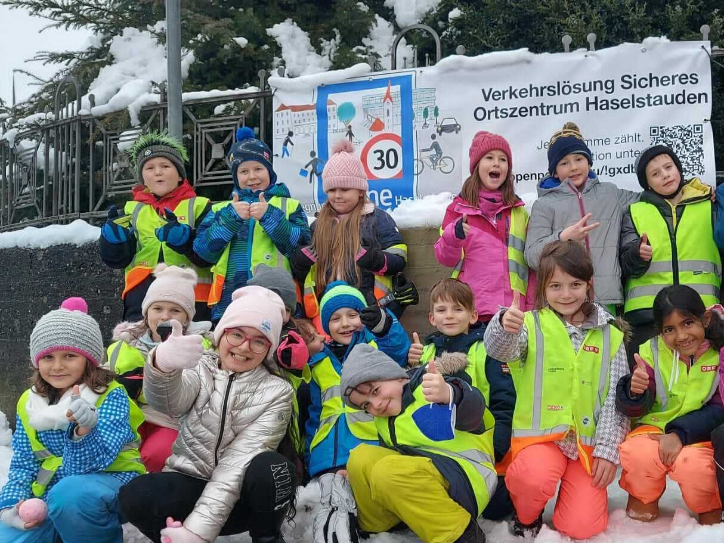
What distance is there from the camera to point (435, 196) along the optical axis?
5.73m

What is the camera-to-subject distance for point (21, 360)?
681 centimetres

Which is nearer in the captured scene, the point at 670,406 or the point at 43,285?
the point at 670,406

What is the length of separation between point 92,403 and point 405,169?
3.19 meters

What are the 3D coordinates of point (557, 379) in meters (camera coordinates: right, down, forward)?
(0.90, 0.50, 3.65)

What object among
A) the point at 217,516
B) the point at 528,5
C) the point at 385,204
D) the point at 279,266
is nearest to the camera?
the point at 217,516

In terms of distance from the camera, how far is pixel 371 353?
141 inches

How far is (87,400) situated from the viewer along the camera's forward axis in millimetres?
3488

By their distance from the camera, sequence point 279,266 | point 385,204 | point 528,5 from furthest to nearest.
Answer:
point 528,5, point 385,204, point 279,266

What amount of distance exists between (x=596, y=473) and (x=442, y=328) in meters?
0.99

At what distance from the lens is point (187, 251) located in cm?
511

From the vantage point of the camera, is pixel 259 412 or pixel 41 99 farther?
pixel 41 99

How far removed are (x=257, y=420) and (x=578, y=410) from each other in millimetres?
1463

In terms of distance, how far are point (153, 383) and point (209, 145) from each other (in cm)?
380

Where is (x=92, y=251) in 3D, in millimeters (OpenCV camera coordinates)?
(-2162, -158, 6375)

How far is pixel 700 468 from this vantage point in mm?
3396

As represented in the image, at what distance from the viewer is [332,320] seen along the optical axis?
416 centimetres

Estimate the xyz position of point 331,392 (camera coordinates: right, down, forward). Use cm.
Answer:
(-15, 61, 403)

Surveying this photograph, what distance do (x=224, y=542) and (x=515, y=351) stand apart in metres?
1.66

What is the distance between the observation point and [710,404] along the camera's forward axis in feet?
12.0

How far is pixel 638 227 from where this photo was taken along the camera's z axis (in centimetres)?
454

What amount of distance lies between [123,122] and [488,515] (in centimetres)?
468

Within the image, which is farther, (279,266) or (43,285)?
(43,285)
